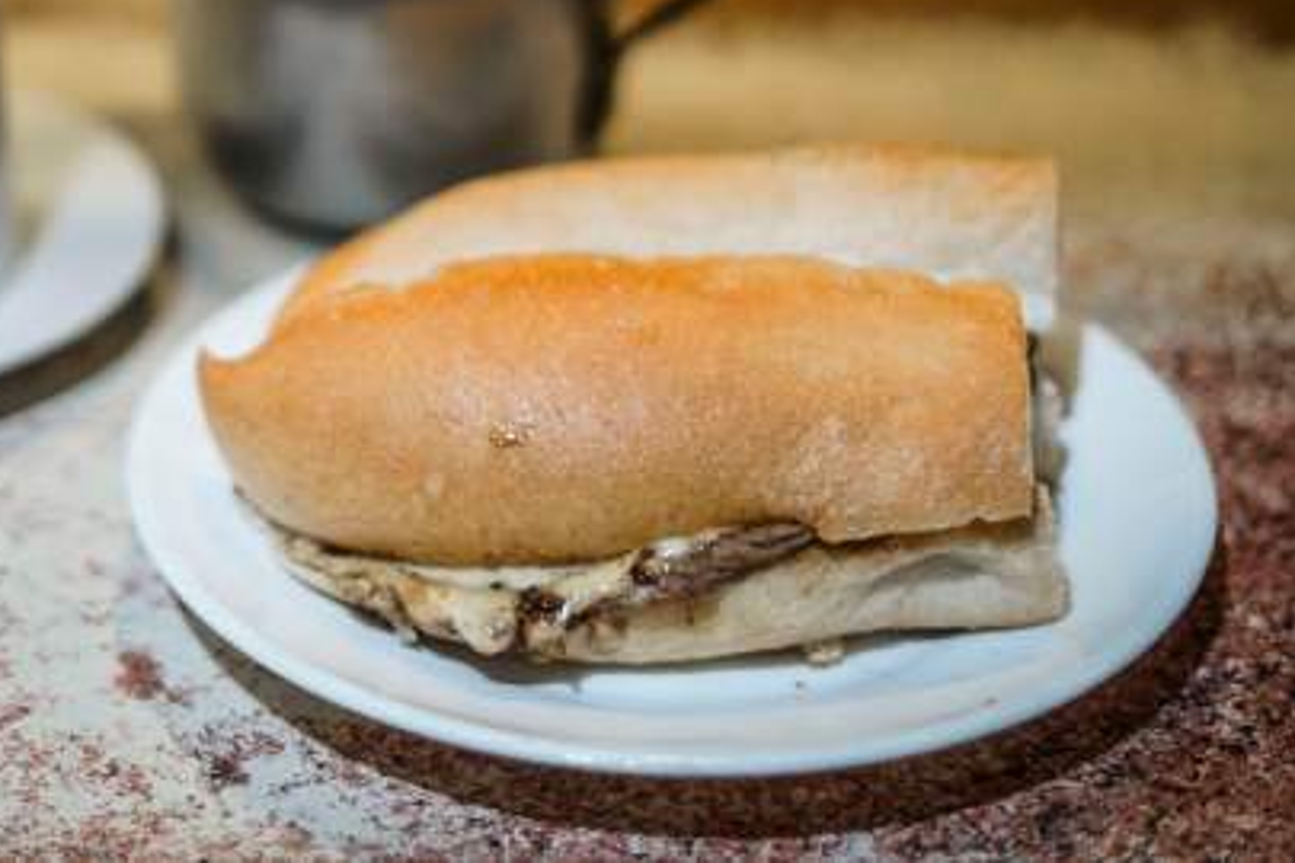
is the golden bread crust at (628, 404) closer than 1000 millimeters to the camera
Yes
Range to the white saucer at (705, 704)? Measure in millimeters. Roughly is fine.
602
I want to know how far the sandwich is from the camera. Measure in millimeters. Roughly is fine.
610
